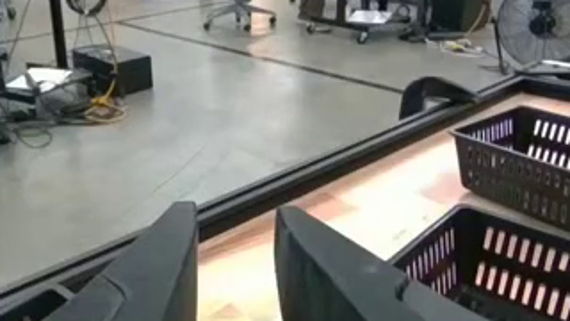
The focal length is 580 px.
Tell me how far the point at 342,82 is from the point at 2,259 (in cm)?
181.8

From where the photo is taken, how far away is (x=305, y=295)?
88 millimetres

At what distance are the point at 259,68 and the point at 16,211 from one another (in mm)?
1628

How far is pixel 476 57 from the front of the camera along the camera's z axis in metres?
3.158

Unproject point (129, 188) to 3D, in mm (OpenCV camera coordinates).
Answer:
(-597, 106, 2149)

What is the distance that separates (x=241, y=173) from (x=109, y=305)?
2.135 m

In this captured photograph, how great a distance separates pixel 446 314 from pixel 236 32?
391.9cm

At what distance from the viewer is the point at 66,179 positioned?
2221mm

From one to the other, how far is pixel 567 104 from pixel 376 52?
260.6 centimetres

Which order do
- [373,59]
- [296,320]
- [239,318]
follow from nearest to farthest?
[296,320] < [239,318] < [373,59]

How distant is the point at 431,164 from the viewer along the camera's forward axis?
0.601 m

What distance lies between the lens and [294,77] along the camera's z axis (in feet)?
10.056

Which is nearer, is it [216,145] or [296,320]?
[296,320]

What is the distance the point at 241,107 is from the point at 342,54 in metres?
0.869

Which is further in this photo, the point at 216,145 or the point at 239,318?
the point at 216,145

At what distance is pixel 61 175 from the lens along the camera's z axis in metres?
2.251

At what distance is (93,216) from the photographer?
197.7 centimetres

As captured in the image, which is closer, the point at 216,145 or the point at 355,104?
the point at 216,145

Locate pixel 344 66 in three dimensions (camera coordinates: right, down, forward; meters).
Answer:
(0.305, -0.504, 3.167)

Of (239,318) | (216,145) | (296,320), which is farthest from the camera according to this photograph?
(216,145)

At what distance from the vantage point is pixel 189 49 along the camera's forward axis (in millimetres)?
3633

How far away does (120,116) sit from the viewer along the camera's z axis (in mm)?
2753

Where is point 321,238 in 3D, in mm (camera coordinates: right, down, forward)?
(5, 12, 92)
